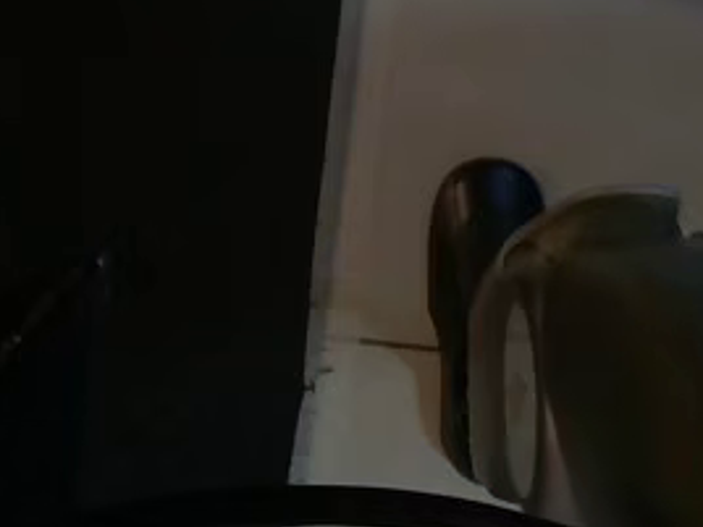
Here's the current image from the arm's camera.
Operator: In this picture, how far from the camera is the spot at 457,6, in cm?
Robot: 56.1cm
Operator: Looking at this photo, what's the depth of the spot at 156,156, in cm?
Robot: 55.3cm
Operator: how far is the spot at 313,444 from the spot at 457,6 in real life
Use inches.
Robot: 10.2in
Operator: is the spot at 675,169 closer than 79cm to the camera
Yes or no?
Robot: Yes
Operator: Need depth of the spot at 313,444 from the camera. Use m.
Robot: 0.605m
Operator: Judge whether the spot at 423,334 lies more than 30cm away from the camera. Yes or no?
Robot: Yes
